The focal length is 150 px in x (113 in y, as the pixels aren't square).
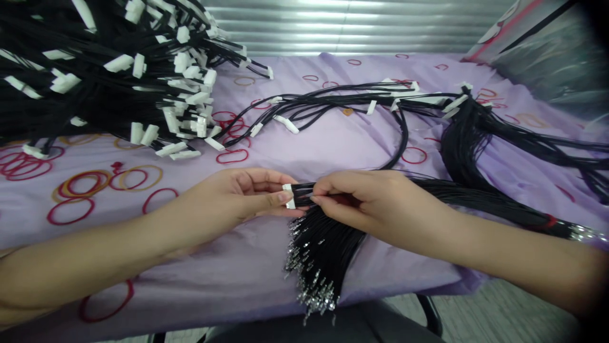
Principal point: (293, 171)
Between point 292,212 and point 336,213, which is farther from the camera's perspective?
point 292,212

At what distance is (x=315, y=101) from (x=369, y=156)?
0.17 meters

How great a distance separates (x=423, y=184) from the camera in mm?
177

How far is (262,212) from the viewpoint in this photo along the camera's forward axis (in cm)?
15.0

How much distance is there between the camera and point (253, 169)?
0.470 ft

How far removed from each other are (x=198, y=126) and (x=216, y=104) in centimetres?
10.5

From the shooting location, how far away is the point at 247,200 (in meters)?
0.12

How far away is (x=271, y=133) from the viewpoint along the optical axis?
0.748 feet

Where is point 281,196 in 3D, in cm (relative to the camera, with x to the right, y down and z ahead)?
(-1.1, 3.1, 13.8)

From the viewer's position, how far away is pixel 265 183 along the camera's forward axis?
6.24 inches

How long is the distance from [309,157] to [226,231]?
0.474ft

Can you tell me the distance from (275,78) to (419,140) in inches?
12.50

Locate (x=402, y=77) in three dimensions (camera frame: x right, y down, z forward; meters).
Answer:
(0.252, -0.285, 0.342)

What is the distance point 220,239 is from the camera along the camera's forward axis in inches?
5.63

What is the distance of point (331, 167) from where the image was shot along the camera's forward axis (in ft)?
0.64

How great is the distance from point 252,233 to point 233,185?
70 mm

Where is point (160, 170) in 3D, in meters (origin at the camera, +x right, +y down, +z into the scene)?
(-0.162, -0.001, 0.184)

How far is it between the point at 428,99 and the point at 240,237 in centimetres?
39.6

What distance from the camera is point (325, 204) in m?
0.13
